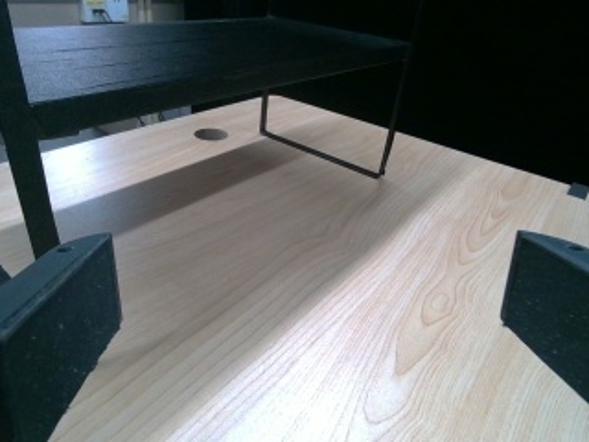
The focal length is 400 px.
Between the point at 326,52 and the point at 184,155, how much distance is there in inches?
11.61

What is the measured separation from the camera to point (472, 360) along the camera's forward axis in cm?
32.7

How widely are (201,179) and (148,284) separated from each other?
8.49 inches

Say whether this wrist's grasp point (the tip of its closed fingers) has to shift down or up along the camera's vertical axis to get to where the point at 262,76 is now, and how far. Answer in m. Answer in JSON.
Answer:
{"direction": "up", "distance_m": 0.120}

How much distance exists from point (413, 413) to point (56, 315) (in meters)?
0.271

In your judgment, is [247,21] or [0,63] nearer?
[0,63]

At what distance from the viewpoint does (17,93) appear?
0.172 meters

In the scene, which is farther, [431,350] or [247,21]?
[247,21]

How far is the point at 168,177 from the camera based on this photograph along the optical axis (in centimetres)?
53.0

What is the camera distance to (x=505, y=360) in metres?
0.332

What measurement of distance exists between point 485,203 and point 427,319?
0.283 m

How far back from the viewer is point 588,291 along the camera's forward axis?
0.245ft

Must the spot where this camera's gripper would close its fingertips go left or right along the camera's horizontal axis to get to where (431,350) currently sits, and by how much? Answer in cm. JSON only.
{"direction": "right", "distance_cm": 10.8}

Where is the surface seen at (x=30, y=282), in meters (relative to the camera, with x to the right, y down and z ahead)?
(-0.046, 0.011, 0.066)

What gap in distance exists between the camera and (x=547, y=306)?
8.3 cm

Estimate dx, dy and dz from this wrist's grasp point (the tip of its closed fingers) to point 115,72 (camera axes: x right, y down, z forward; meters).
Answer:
(-0.117, -0.103, 0.135)

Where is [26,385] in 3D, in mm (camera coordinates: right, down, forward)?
(-41, 25, 58)

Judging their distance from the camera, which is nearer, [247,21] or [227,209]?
[227,209]

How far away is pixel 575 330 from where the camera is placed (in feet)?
0.254

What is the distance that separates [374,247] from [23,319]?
1.348 ft

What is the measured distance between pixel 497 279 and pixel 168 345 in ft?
1.088

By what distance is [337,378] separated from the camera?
0.964ft

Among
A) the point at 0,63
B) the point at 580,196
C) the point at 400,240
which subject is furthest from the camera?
the point at 580,196

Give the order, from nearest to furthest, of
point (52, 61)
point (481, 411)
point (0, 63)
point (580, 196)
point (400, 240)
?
1. point (0, 63)
2. point (52, 61)
3. point (481, 411)
4. point (400, 240)
5. point (580, 196)

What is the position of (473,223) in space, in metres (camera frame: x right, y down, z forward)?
(0.226, 0.004, 0.521)

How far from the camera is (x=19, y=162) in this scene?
0.185 meters

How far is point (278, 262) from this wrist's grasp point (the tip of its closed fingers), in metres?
0.291
